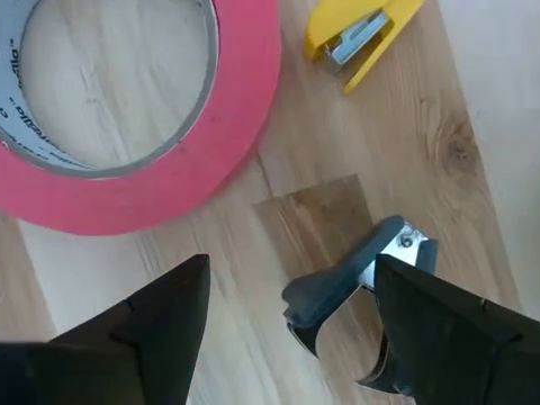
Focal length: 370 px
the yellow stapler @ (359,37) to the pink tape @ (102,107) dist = 9.4 cm
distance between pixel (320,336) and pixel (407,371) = 5.3 cm
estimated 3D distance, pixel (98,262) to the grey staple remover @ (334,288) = 9.0 cm
